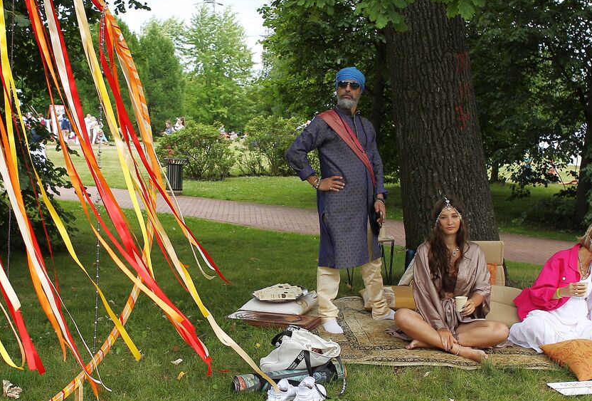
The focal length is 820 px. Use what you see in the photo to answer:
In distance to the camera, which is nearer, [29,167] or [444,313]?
[29,167]

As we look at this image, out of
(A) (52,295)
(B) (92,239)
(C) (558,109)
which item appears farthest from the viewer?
(C) (558,109)

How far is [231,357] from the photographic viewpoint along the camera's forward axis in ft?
18.7

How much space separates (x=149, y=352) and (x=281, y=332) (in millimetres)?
1006

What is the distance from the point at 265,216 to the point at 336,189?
9544 mm

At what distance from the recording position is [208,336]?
6320 mm

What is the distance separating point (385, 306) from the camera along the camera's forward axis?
22.2ft

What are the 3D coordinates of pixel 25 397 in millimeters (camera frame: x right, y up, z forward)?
(-1624, -1185, 4807)

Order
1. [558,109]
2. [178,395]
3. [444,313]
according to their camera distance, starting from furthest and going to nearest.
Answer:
[558,109], [444,313], [178,395]

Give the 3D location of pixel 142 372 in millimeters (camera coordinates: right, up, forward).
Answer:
(-1017, -1140, 5385)

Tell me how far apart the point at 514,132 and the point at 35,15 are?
503 inches

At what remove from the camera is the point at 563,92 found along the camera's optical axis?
15.5 metres

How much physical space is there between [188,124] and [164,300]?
73.0ft

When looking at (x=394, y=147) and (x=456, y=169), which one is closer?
(x=456, y=169)

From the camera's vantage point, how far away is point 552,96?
1518cm

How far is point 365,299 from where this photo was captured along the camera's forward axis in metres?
7.09

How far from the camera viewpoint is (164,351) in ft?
19.3

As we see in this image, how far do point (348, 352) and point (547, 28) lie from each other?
10.1 meters

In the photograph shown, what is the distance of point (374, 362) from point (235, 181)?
61.2ft

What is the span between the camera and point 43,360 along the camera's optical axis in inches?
218

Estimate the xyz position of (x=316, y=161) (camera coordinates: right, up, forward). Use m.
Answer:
(0.54, 1.02, 21.85)

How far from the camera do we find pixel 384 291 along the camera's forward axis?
275 inches

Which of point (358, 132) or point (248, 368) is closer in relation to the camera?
point (248, 368)
